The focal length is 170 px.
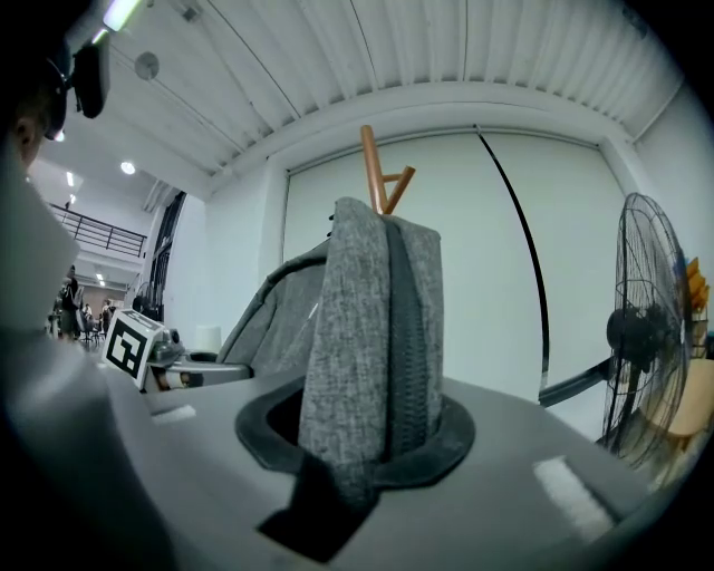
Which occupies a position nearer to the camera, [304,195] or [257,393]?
[257,393]

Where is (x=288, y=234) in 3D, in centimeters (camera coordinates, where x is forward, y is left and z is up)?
(126.6, 56.6, 37.6)

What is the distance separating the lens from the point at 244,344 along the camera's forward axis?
212 millimetres

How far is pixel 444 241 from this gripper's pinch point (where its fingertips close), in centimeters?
98.6

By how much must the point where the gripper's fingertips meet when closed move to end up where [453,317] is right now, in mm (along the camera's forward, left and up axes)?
(718, -513, -139)

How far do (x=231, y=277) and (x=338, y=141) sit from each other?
1.407m

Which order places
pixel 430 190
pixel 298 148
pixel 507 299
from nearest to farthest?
pixel 507 299 → pixel 430 190 → pixel 298 148

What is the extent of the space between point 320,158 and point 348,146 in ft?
0.892

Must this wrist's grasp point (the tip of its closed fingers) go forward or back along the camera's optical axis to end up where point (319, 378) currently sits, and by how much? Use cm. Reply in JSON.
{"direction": "back", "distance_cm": 4.3}

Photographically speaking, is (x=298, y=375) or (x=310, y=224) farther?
(x=310, y=224)

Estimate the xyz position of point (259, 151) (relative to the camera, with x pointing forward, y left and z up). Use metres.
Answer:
(1.222, 0.947, 1.241)

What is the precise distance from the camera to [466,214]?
0.887 m

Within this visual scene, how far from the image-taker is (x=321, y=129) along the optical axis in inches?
43.35

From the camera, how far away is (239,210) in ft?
4.140

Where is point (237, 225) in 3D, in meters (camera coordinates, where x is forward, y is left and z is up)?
(1.227, 1.050, 0.481)

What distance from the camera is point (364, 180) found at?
1.144 m

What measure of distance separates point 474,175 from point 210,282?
228.7 cm

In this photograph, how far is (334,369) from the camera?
2.50 inches

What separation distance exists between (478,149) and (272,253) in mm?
1753

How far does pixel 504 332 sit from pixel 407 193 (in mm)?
1026

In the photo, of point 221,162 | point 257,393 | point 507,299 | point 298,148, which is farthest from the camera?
point 221,162

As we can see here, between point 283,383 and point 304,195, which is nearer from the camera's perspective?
point 283,383

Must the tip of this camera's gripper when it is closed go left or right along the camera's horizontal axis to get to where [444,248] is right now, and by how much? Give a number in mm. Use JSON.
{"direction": "right", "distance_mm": 498}

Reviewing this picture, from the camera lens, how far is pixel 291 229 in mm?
1265

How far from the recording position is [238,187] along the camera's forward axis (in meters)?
1.360

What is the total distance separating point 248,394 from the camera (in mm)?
63

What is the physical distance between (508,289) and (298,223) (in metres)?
1.485
